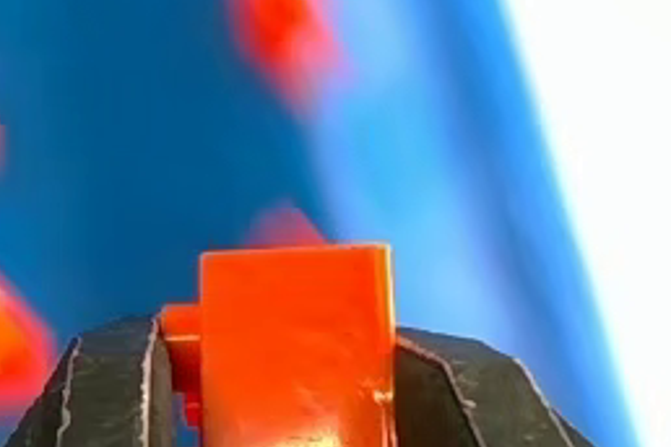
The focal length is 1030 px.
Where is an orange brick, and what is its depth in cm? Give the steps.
Position in the image: (292, 406)
Opposite edges: (204, 409), (391, 404)
Size in the image = √((391 - 204)² + (409 - 404)²) = 187 px
Actual size ≈ 1.9 cm
Depth = focal length · actual size / size in the image = 1030 · 1.9 / 187 = 10.5 cm
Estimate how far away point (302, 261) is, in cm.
10.9
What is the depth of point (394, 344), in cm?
10.5
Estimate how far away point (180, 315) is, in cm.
11.2
